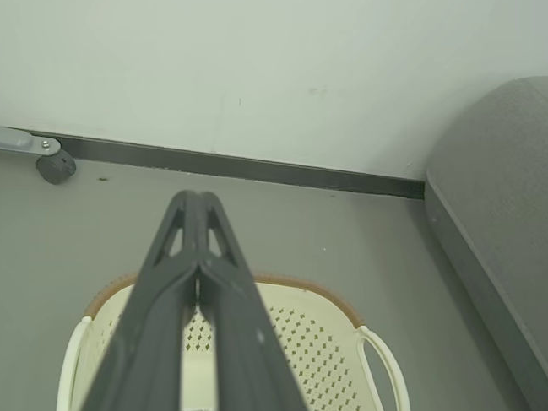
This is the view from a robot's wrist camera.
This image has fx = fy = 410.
### Check if the spot at pixel column 477, row 65 is closer to camera than the spot at pixel column 183, row 48.
a. Yes
b. No
b

### Check if the spot at pixel column 284, row 156 is closer to camera than the cream perforated plastic laundry basket at column 317, row 365.
a. No
b. Yes
a

### Check if the spot at pixel column 300, row 110 is closer to camera than the spot at pixel column 529, row 199.
a. Yes
b. No
b

### Could you estimate how far the spot at pixel column 432, row 87 is from the camera?
a. 115.3 centimeters
b. 76.0 centimeters
c. 50.1 centimeters
b

### Guess how far the spot at pixel column 508, row 57 is from the lens.
a. 74.1 centimeters
b. 16.7 centimeters
c. 35.2 centimeters
a

